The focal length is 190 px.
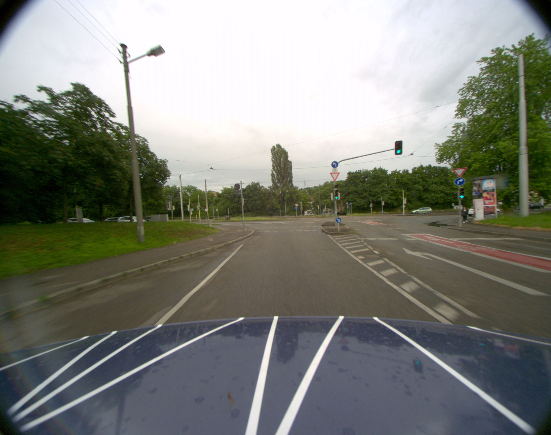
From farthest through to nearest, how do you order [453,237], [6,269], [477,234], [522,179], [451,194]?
[451,194] > [522,179] > [477,234] > [453,237] > [6,269]

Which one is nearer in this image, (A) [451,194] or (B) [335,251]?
(B) [335,251]

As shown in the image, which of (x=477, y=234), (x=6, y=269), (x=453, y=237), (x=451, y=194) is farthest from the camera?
(x=451, y=194)

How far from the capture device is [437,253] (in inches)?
297

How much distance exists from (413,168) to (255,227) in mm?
57060

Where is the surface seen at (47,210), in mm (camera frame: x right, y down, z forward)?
(-15848, -648, 13356)

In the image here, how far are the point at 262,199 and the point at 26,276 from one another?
53.8 metres

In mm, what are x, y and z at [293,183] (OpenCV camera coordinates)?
(5865, -12569, 66581)

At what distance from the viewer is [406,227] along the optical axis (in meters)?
17.4

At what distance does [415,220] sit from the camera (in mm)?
25059

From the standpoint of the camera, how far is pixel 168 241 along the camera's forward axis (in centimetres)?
1117

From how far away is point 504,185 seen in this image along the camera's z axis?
18.7 m

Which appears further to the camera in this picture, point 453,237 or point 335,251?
point 453,237

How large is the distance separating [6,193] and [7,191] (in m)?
0.38

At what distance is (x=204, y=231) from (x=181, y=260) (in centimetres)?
921

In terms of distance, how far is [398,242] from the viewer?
403 inches

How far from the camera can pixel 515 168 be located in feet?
64.5

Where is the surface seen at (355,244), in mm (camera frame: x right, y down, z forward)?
(4018, 1282, 9903)

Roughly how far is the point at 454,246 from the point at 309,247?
6.34 m

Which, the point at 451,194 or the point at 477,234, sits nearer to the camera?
the point at 477,234

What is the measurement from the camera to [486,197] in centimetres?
1687

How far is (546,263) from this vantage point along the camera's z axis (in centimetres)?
560

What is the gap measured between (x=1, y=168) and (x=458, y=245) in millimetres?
22311
